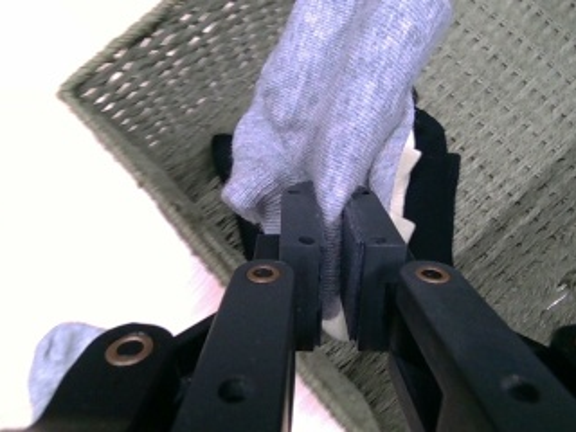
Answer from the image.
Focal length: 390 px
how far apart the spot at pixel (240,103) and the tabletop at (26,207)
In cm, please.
19.3 cm

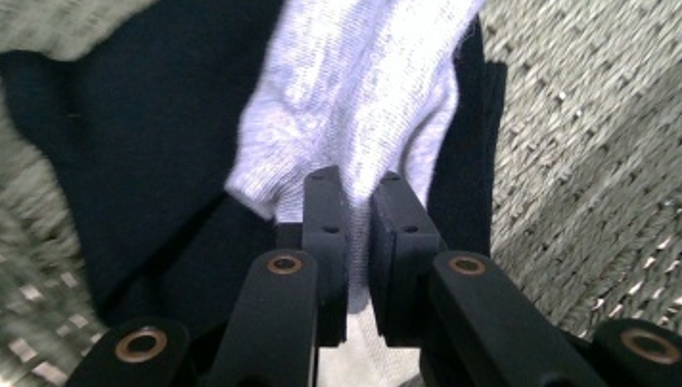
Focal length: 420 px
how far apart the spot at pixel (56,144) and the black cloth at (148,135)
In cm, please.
3.1 cm

